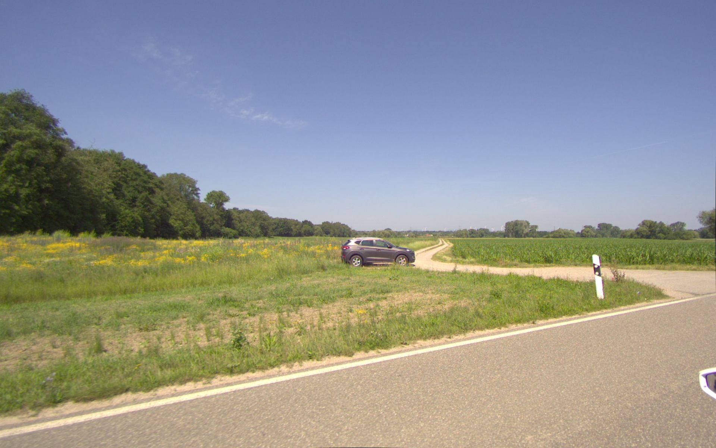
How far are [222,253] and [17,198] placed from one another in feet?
193

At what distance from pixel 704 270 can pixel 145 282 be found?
22.2 m

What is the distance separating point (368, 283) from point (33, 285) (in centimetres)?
1108

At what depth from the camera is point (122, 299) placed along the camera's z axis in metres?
10.7

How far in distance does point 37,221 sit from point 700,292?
80481 millimetres

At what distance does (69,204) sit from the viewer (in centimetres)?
6796

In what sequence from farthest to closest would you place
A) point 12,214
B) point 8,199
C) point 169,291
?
1. point 12,214
2. point 8,199
3. point 169,291

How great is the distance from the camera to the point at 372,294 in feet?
37.5

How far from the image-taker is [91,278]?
13579mm

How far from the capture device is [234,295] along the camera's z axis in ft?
37.4

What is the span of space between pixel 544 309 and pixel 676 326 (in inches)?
73.2

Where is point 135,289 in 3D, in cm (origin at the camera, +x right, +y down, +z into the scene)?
(-826, 219, 1345)

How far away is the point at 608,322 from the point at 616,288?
3887mm

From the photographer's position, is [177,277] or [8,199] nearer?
[177,277]

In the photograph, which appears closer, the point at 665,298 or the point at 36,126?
the point at 665,298

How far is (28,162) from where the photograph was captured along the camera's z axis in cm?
6104

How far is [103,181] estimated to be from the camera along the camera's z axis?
7669 cm

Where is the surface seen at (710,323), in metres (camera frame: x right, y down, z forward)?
(5.77, 1.52, 6.05)

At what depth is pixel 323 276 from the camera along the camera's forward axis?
15773 millimetres

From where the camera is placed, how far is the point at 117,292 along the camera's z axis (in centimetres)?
1296

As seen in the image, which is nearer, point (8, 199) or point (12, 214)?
point (8, 199)

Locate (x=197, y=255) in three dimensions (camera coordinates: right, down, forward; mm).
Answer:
(-8386, 1435, 18880)

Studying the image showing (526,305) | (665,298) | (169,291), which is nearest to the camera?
(526,305)
